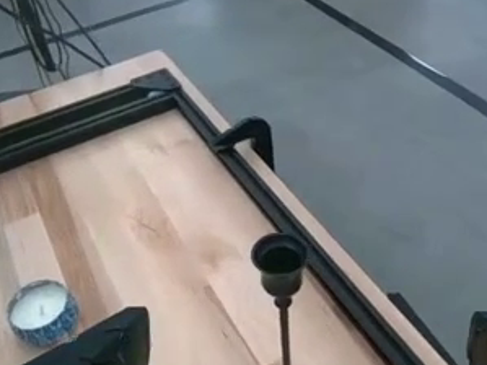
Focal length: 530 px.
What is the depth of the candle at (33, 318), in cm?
46.0
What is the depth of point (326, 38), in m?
2.524
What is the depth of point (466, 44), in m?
2.397
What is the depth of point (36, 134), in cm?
72.1
